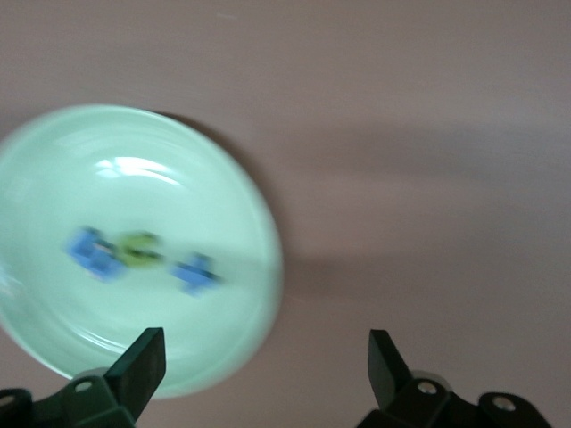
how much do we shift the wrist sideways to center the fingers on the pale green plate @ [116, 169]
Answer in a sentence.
Seen from the wrist camera, the pale green plate is offset from the fingertips by 0.105 m left.

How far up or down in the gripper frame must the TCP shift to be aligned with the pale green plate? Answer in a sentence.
In the tool frame, the up-or-down offset from the tool line to the pale green plate is 0.088 m up.

